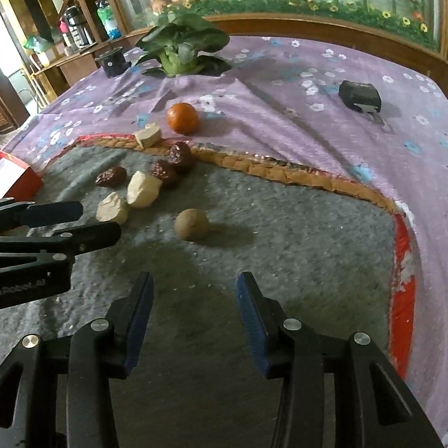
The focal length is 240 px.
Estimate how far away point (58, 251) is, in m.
0.12
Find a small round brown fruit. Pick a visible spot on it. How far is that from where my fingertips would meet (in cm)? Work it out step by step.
Where the fingertips would meet: at (193, 284), depth ~ 12.9 cm
Small round brown fruit: at (192, 221), depth ~ 15.4 cm
Ahead = object depth - fingertip depth = 15.4 - 12.9 = 2.5 cm
Right of the fingertips ~ -0.1 cm
Down from the fingertips ~ -3.5 cm
Total distance = sqrt(ahead**2 + right**2 + down**2) = sqrt(2.5**2 + (-0.1)**2 + (-3.5)**2) = 4.3 cm
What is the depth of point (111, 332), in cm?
6.9
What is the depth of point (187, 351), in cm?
12.4
